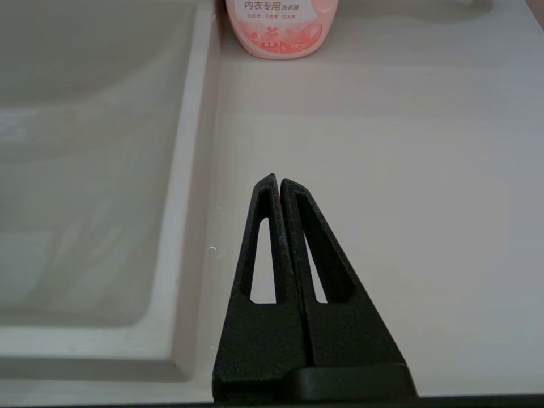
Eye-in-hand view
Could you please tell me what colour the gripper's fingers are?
The gripper's fingers are black.
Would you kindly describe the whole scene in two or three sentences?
A gripper with two tapered fingers held together points over a pale, smooth surface. A basin with a raised rim is on the left, and the lower part of a bottle with a printed label is visible at the top. The rest of the surface is mostly clear.
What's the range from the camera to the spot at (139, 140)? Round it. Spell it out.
fourteen inches
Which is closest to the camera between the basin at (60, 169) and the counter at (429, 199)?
the counter
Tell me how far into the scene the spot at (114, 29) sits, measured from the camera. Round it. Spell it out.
fourteen inches
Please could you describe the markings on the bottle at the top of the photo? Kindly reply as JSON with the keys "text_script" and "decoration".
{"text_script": "Chinese characters", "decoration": "pink and red printed design near the bottom"}
